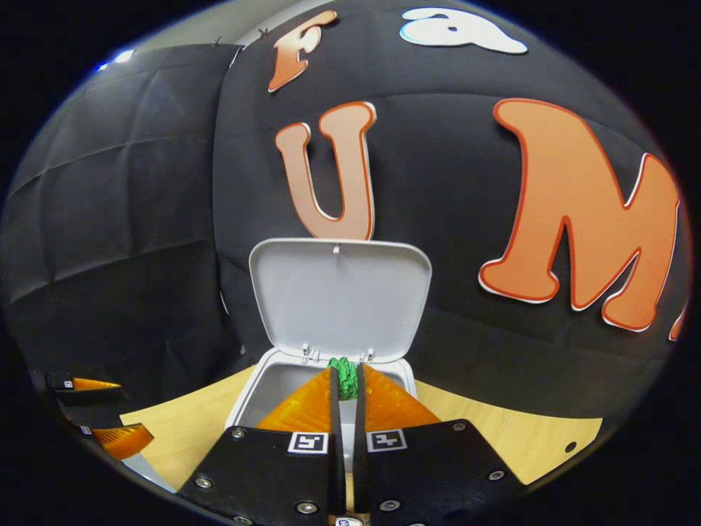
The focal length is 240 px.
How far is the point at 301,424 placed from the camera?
71mm

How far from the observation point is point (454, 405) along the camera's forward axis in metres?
0.42

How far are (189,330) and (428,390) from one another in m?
0.78

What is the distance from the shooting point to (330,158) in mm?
405

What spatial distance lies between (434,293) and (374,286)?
0.566ft

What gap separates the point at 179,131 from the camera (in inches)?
19.14

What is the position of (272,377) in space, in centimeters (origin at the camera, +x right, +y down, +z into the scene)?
(-10.5, 17.8, 27.3)

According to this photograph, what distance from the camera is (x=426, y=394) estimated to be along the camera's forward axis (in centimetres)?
47.0

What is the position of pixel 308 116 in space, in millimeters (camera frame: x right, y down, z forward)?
(-82, -347, 394)

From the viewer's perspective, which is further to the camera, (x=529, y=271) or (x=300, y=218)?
(x=300, y=218)

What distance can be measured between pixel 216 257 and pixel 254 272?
583 mm

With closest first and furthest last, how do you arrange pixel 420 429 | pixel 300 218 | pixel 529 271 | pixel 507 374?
pixel 420 429 < pixel 529 271 < pixel 507 374 < pixel 300 218

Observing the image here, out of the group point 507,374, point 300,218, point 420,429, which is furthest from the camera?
point 300,218

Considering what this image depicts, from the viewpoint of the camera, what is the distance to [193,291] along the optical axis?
647 mm

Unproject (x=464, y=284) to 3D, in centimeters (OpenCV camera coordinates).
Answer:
(17.4, 3.6, 32.6)

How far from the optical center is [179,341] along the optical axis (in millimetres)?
608

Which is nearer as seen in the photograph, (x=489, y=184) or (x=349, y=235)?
(x=489, y=184)

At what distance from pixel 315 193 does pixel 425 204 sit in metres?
0.24

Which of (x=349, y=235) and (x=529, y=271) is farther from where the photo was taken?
(x=349, y=235)

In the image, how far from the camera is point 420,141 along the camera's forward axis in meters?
0.29

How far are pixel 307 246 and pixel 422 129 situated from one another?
0.26 meters

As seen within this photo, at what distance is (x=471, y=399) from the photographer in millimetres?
417

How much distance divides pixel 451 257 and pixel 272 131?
0.51m
